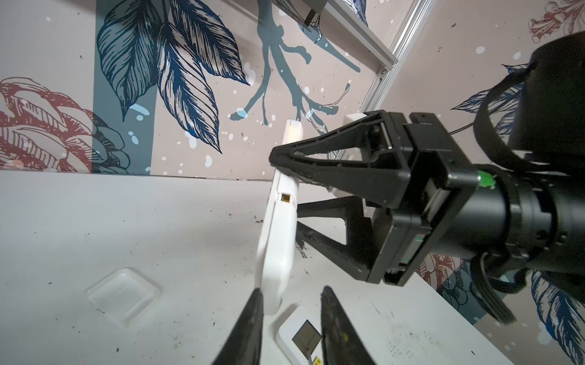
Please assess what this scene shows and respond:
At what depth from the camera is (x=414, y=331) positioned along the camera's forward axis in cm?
34.5

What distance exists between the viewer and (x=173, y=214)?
0.341 meters

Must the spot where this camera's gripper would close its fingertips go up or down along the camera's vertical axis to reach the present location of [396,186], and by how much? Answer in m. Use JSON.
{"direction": "up", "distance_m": 0.047}

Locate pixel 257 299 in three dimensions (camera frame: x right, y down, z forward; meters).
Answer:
(-0.014, 0.046, 0.084)

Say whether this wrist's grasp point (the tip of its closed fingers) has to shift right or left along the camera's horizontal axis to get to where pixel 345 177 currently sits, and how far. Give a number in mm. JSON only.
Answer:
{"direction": "right", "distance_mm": 29}

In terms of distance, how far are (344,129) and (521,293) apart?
1.901ft

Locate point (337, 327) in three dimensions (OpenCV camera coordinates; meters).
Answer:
(0.016, 0.047, 0.069)

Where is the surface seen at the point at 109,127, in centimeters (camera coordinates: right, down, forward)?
(-31.9, -8.2, 36.0)

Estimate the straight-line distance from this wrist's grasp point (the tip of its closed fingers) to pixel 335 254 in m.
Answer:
0.064

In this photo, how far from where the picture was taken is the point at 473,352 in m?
0.359

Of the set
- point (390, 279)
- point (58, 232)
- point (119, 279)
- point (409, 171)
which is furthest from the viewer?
point (58, 232)

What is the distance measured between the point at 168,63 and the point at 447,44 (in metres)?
0.659

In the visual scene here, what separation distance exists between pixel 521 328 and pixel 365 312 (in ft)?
1.218

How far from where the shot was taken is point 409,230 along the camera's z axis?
11.1 cm

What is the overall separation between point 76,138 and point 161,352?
13.76 inches

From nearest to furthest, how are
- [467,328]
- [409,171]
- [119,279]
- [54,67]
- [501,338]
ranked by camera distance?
[409,171]
[119,279]
[54,67]
[467,328]
[501,338]

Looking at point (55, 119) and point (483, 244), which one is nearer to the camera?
point (483, 244)

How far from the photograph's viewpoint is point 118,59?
32.7cm

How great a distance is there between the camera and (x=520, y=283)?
5.23 inches

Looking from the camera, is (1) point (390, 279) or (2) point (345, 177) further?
(1) point (390, 279)

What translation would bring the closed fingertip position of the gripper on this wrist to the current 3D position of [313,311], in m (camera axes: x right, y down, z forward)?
(0.034, 0.131, 0.204)

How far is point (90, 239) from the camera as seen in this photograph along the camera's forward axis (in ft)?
0.832

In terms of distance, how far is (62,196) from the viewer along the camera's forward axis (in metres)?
0.285

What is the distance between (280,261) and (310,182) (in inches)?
1.87

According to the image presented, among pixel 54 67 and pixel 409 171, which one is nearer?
pixel 409 171

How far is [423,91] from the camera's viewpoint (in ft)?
1.872

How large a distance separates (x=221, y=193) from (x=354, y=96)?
1.591 ft
